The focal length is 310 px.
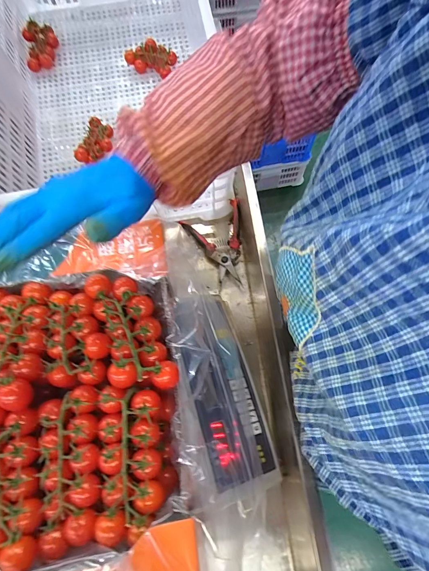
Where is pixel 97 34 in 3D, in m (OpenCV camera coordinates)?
(-0.281, -0.602, 0.769)

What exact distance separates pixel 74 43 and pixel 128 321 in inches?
30.75

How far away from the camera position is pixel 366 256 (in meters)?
0.141

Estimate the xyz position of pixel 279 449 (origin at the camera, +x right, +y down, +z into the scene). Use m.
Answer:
(0.091, 0.232, 0.418)

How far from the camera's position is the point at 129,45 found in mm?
772

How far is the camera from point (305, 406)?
25.2cm

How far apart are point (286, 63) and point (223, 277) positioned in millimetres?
352

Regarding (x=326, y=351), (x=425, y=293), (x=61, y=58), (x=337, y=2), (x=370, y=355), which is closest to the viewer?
(x=425, y=293)

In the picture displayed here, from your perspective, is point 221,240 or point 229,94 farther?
point 221,240

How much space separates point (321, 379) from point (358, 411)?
3.2 cm

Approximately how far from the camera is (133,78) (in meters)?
0.732

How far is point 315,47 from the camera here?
25.2cm

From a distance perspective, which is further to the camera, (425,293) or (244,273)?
(244,273)

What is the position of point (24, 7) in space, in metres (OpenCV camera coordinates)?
(-0.452, -0.659, 0.766)

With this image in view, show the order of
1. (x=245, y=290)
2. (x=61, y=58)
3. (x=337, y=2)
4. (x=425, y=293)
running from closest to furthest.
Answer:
(x=425, y=293), (x=337, y=2), (x=245, y=290), (x=61, y=58)

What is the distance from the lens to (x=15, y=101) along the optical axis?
618mm

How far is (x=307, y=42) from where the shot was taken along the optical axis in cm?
25.1

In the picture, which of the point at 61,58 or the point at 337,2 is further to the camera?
the point at 61,58

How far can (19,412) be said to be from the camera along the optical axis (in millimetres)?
282

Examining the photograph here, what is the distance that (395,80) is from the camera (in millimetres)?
162

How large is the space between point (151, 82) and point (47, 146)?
0.909 ft

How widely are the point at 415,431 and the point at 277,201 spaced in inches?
65.79

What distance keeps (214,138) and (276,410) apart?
1.244 feet
